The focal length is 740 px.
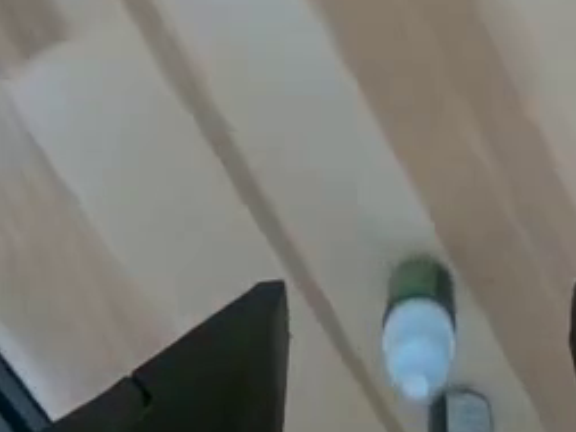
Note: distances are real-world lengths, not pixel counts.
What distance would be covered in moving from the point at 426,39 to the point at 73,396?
6.36 inches

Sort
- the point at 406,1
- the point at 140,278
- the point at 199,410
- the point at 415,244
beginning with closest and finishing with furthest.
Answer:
the point at 199,410 < the point at 406,1 < the point at 415,244 < the point at 140,278

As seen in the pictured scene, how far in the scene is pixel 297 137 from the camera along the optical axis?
0.660ft

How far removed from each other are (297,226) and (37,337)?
0.309ft

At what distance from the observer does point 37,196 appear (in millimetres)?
226

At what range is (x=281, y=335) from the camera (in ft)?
0.32

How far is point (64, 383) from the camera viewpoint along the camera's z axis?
9.81 inches

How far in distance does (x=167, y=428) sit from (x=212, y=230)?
0.502 ft

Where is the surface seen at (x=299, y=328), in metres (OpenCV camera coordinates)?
(0.004, 0.034, 0.228)

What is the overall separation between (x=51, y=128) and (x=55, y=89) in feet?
0.04

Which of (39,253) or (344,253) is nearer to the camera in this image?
(344,253)

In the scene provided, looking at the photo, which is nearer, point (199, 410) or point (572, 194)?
point (199, 410)

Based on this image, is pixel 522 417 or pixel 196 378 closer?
pixel 196 378

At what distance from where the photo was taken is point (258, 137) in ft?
0.67

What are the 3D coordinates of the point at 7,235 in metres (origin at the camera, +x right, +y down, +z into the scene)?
(-0.084, 0.006, 0.232)

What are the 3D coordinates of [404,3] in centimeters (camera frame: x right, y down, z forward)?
(2.9, -5.4, 18.2)

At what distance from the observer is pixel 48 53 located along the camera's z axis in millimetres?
208

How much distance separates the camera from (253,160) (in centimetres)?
20.7

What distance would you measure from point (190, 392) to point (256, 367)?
1.3 cm

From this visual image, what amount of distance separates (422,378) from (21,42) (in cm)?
14.0

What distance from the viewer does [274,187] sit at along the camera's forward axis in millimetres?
209

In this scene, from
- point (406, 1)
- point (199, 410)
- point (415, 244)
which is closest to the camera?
point (199, 410)

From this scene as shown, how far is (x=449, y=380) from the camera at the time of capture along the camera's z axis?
8.67 inches
